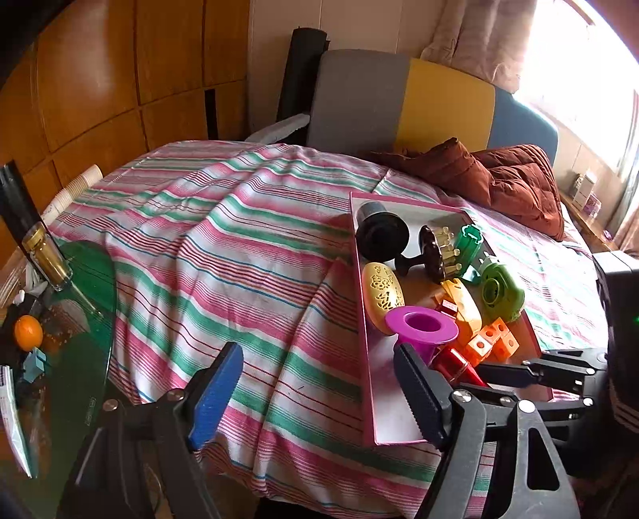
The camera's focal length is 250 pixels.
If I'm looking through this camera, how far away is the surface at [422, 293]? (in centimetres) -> 24.4 cm.
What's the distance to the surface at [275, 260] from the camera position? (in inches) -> 10.7 in.
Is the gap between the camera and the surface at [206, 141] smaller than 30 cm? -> No.
